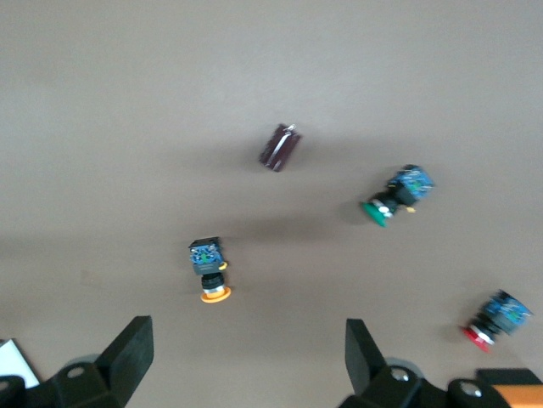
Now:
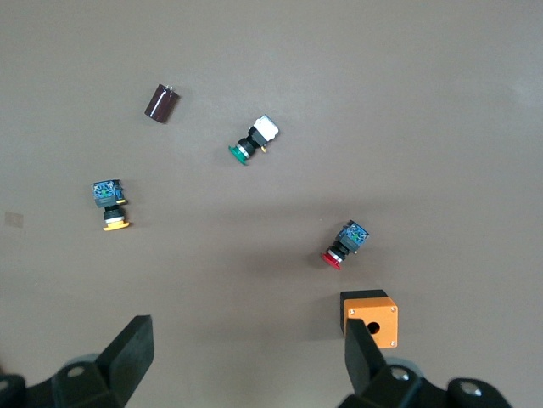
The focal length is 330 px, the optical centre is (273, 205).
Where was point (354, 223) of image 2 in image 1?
[509, 297]
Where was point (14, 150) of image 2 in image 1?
[92, 199]
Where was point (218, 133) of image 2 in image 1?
[348, 183]
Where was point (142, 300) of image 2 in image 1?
[239, 370]
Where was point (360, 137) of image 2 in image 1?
[528, 191]
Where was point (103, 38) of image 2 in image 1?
[206, 60]
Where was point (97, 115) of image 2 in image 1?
[196, 158]
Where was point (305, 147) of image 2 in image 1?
[456, 203]
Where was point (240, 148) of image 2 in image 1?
[382, 207]
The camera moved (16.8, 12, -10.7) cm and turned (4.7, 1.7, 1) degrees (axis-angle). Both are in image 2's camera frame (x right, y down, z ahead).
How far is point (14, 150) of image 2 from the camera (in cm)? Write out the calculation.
In image 1: (92, 199)
Lens distortion: small
Without the rotation = (92, 199) rotated by (-4.7, -1.7, -1) degrees = (79, 230)
Disparity in y = 230 - 150 = 80 px
Pixels from centre = 230 - 205 = 25 px
Depth = (focal length * move down - pixels from centre * move ahead) / disparity = (330 * 12 - 25 * (-10.7)) / 80 = (3960 - (-267.5)) / 80 = 4227.5 / 80 = 52.8 cm
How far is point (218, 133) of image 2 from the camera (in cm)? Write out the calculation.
In image 1: (348, 183)
Lens distortion: small
Without the rotation = (348, 183) rotated by (-4.7, -1.7, -1) degrees = (337, 209)
Disparity in x = 337 - 218 = 119 px
Pixels from centre = 337 - 273 = 64 px
Depth = (focal length * move right - pixels from centre * move ahead) / disparity = (330 * 16.8 - 64 * (-10.7)) / 119 = (5544 - (-684.8)) / 119 = 6228.8 / 119 = 52.3 cm
